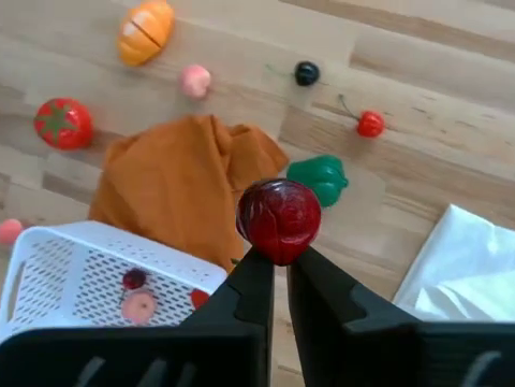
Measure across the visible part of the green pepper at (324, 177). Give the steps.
True size ≈ 4.5 cm
Endpoints: (303, 160), (341, 191)
Apparent size = √((341 − 303)² + (191 − 160)²) = 49 px
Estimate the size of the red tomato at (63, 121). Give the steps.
True size ≈ 5.2 cm
Endpoints: (63, 98), (63, 149)
Apparent size = 149 − 98 = 51 px
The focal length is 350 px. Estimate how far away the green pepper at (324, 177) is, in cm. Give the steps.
Depth = focal length × true size / apparent size = 350 × 4.5 / 49 = 32.1 cm
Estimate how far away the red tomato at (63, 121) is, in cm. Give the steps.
Depth = focal length × true size / apparent size = 350 × 5.2 / 51 = 35.7 cm
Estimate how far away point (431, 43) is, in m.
0.332
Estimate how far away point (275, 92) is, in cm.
35.6
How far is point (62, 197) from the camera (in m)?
0.399
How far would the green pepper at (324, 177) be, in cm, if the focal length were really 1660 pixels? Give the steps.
Depth = focal length × true size / apparent size = 1660 × 4.5 / 49 = 152.4 cm
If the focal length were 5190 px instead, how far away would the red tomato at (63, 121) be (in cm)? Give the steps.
Depth = focal length × true size / apparent size = 5190 × 5.2 / 51 = 529.2 cm
